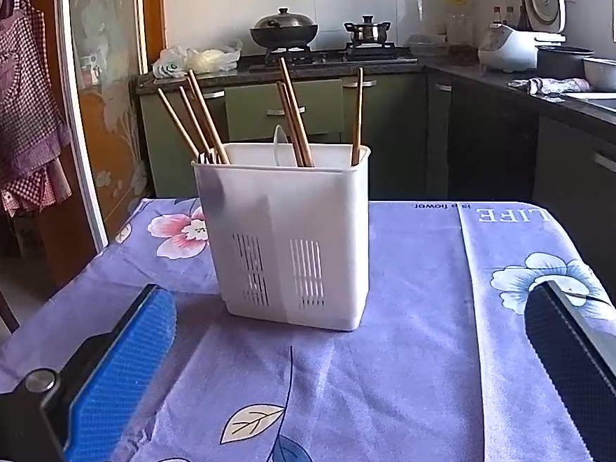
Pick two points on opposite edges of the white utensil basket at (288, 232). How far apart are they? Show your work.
Actual span: about 16.1 cm
Edges: (280, 321), (281, 146)
Span in the image = sqrt((281 - 280)^2 + (321 - 146)^2) = 175 px
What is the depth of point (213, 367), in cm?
32.5
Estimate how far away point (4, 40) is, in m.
0.946
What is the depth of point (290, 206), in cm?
33.3
